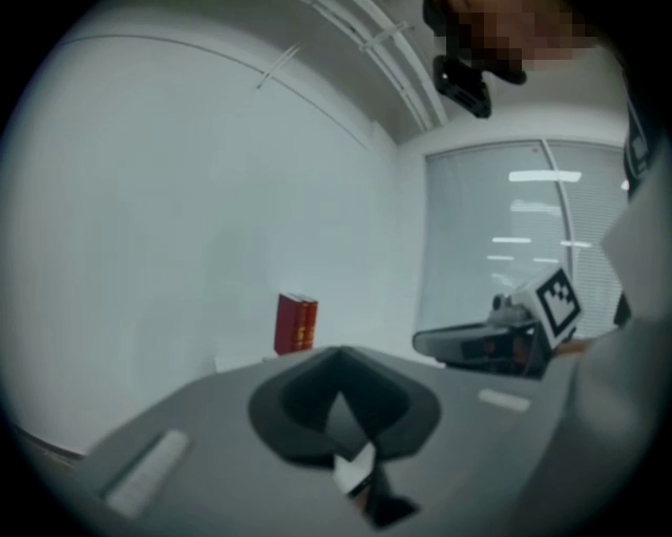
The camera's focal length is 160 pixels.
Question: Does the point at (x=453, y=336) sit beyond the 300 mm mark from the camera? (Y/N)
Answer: N.

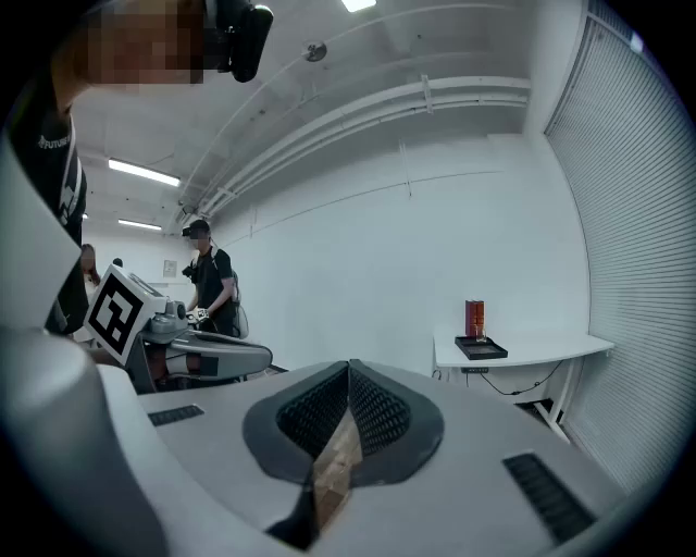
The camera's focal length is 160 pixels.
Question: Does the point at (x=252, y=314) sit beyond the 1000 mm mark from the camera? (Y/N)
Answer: Y.

